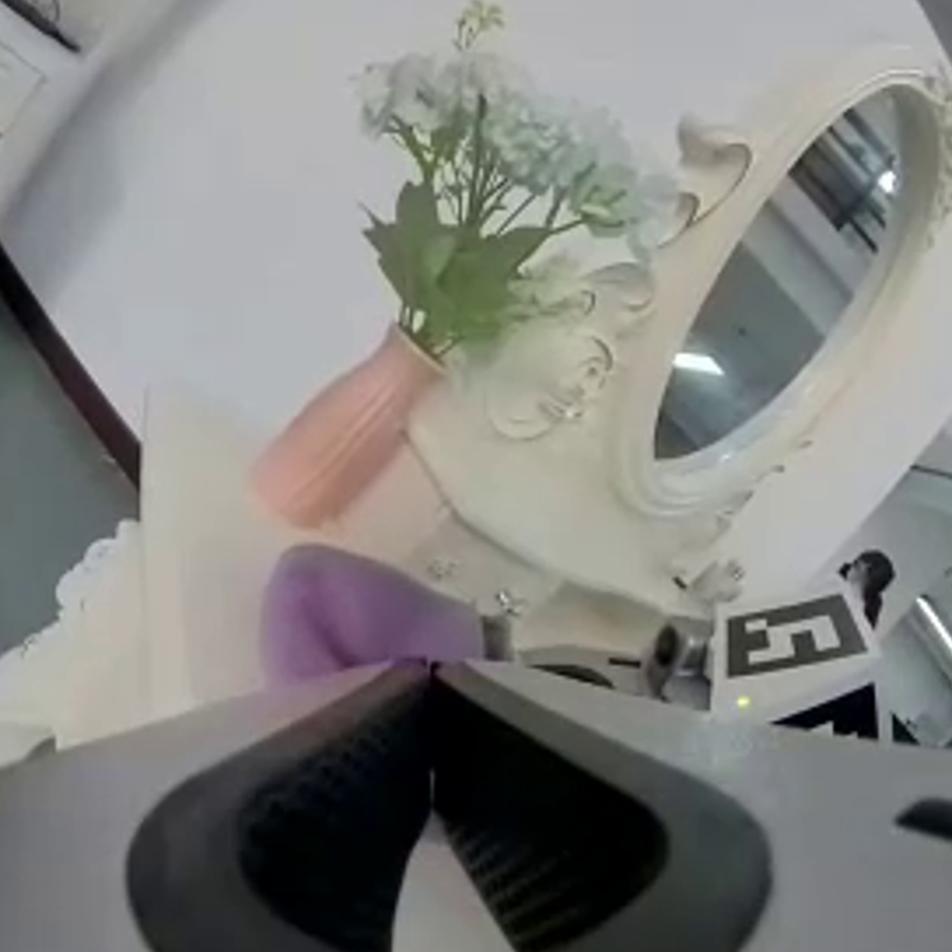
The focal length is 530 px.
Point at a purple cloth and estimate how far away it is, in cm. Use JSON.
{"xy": [334, 614], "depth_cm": 21.9}
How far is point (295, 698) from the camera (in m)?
0.09
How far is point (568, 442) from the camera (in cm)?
48.8
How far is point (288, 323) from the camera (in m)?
1.30
